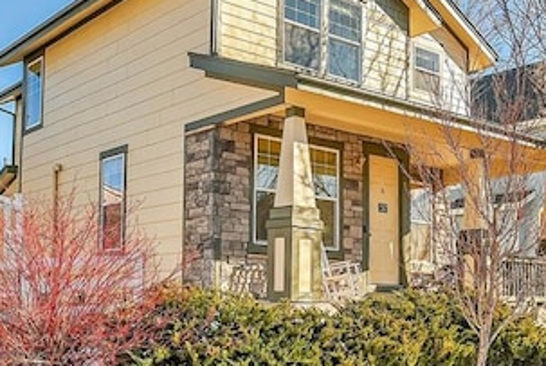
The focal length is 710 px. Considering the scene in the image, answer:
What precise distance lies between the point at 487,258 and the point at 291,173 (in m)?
3.57

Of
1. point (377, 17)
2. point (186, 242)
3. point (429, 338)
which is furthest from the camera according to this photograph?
point (377, 17)

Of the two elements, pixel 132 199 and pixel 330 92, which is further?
pixel 132 199

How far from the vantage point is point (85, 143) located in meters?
13.8

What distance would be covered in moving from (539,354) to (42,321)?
5.42 m

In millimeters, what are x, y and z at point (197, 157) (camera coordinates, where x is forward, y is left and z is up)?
(10955, 1182, 391)

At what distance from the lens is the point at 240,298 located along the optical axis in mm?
6927

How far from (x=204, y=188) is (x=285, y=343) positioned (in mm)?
4539

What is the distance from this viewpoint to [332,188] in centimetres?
1209

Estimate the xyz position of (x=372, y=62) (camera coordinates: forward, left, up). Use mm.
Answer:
(13176, -1835, 2241)

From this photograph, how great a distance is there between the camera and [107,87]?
1342 centimetres

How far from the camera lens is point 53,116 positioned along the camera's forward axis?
593 inches

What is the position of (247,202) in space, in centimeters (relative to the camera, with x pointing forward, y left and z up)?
(1090, 40, -31)

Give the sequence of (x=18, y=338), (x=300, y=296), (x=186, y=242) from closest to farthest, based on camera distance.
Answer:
(x=18, y=338)
(x=300, y=296)
(x=186, y=242)

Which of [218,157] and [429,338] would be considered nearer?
[429,338]

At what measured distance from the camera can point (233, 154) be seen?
10803mm

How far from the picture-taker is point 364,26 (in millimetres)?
13176

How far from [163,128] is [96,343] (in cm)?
627

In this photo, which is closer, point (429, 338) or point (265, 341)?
point (265, 341)

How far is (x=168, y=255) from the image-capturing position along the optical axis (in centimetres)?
1131

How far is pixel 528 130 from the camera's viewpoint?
1321 cm

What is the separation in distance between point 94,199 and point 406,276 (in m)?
6.03

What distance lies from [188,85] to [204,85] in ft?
1.50
